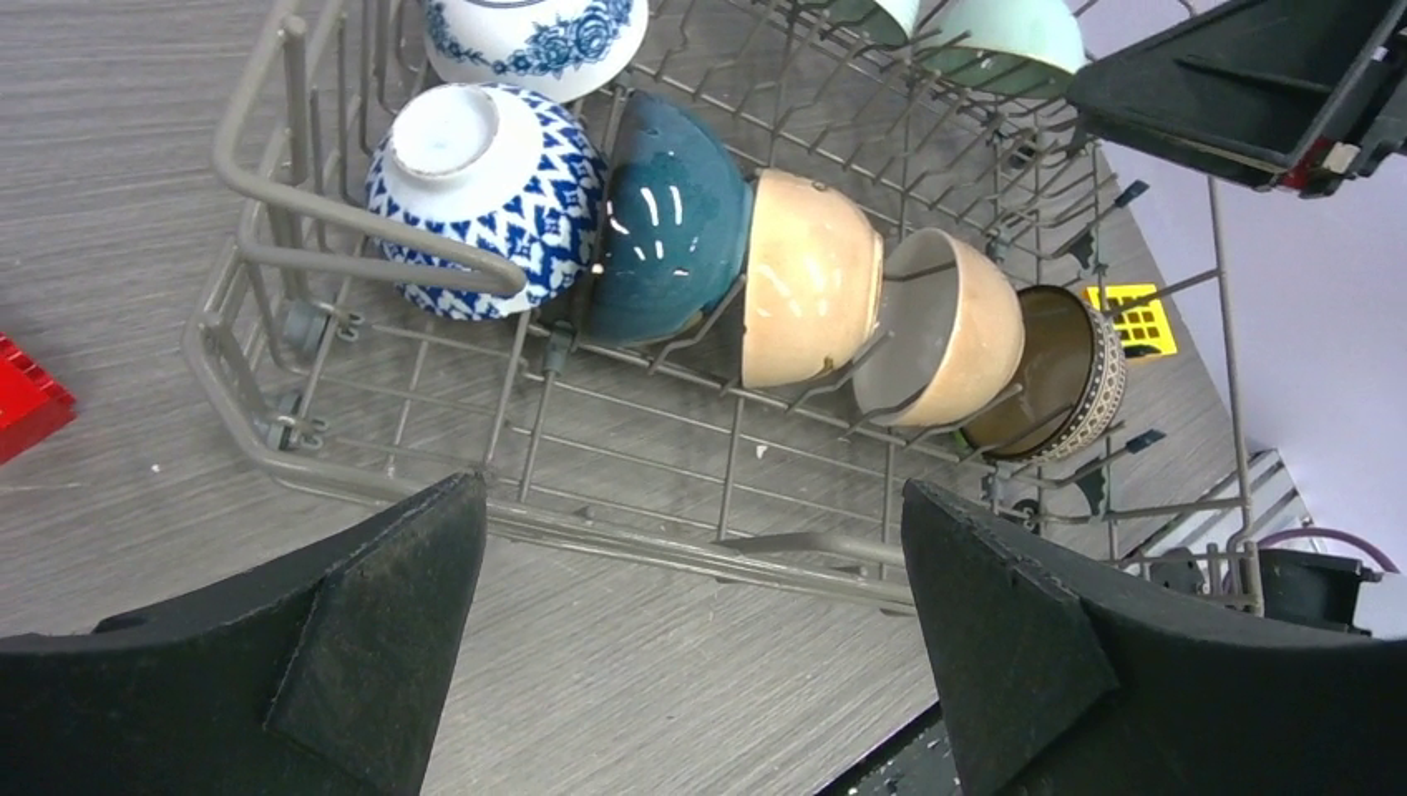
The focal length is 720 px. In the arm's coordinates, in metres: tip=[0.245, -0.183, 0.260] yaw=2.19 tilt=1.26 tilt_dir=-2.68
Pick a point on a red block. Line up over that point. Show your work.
Red block: at (37, 402)
Where the gripper would land: (483, 589)
Error right in the picture ≈ -0.181 m
Error up in the picture ≈ 0.059 m
Picture right, in the arm's axes = (cos(yaw), sin(yaw)) = (cos(2.19), sin(2.19)) = (-0.580, 0.814)
Picture up, in the arm's axes = (-sin(yaw), cos(yaw)) = (-0.814, -0.580)
Move = error right · picture right + error up · picture up = -0.181 · (-0.580, 0.814) + 0.059 · (-0.814, -0.580) = (0.057, -0.182) m
Target = tip + move = (0.245, -0.183) + (0.057, -0.182) = (0.302, -0.365) m
Length of the move = √(0.057² + (-0.182)²) = 0.191 m
Lined up before the move (within 0.02 m)? 0.191 ≥ 0.02, so no
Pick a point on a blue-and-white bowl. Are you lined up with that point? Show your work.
Blue-and-white bowl: at (485, 174)
Where the gripper would land: (483, 589)
Error right in the picture ≈ -0.037 m
Error up in the picture ≈ 0.150 m
Picture right, in the arm's axes = (cos(yaw), sin(yaw)) = (cos(2.19), sin(2.19)) = (-0.580, 0.814)
Picture up, in the arm's axes = (-sin(yaw), cos(yaw)) = (-0.814, -0.580)
Move = error right · picture right + error up · picture up = -0.037 · (-0.580, 0.814) + 0.150 · (-0.814, -0.580) = (-0.101, -0.117) m
Target = tip + move = (0.245, -0.183) + (-0.101, -0.117) = (0.144, -0.300) m
Length of the move = √((-0.101)² + (-0.117)²) = 0.155 m
Lined up (within 0.02 m)? 0.155 ≥ 0.02, so no
